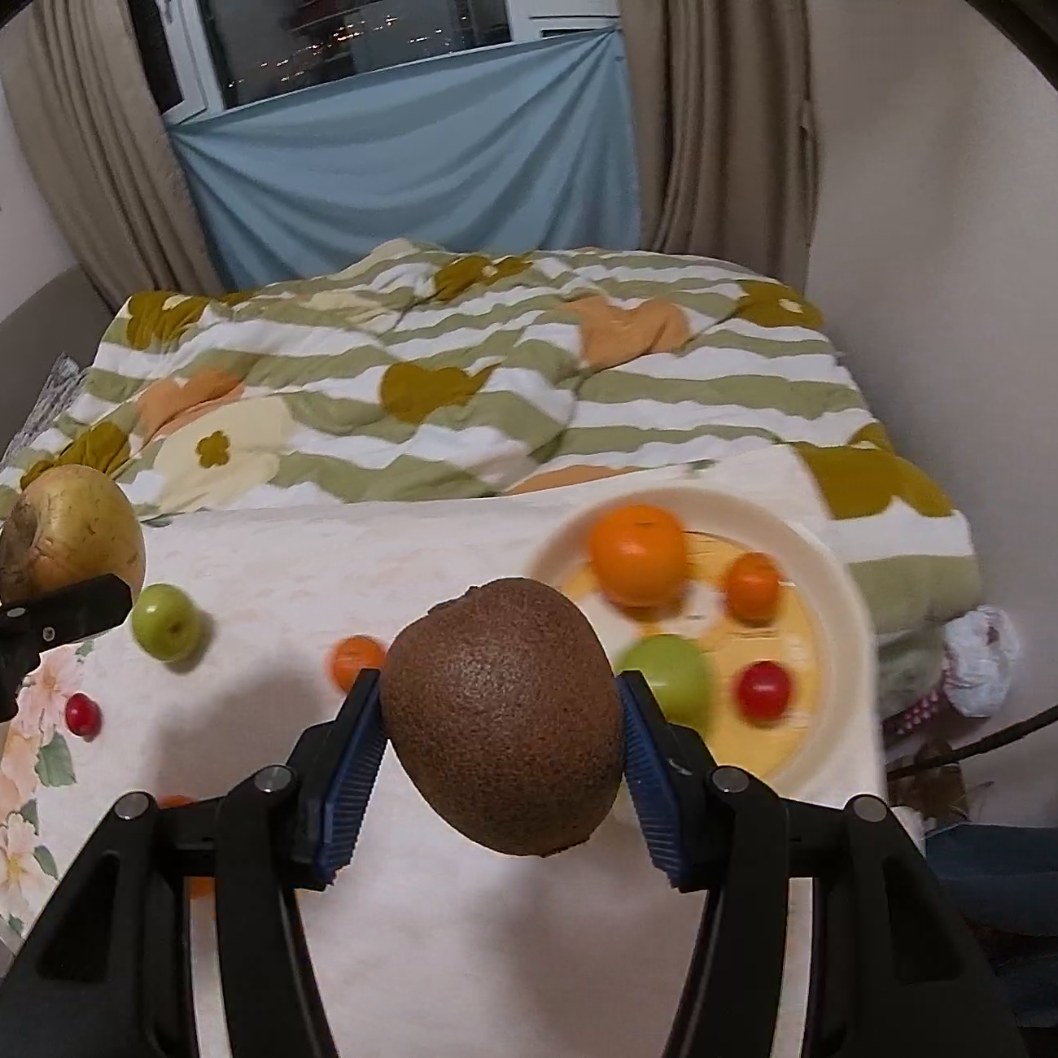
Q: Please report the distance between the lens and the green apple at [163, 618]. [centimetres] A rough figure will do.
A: I'd estimate 27 centimetres.
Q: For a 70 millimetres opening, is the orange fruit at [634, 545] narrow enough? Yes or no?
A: yes
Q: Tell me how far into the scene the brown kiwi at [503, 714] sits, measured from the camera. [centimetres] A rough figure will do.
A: The brown kiwi at [503, 714] sits about 9 centimetres away.
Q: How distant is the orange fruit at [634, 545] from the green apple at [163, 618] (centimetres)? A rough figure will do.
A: About 29 centimetres apart.
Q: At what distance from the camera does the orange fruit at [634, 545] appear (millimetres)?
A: Maybe 249 millimetres.
